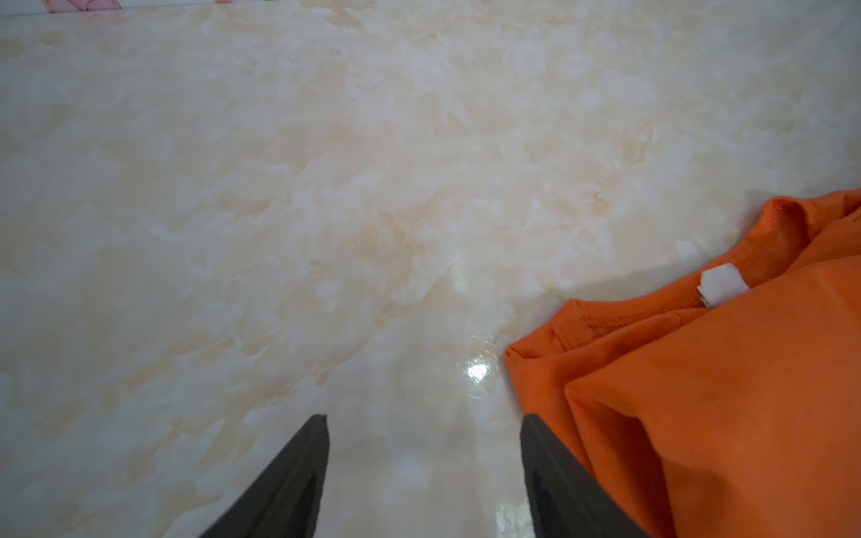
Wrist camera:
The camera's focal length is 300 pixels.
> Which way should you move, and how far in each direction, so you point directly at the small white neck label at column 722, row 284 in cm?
15.8 cm right; 0.5 cm up.
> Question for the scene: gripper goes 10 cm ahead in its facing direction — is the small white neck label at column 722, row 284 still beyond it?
No.
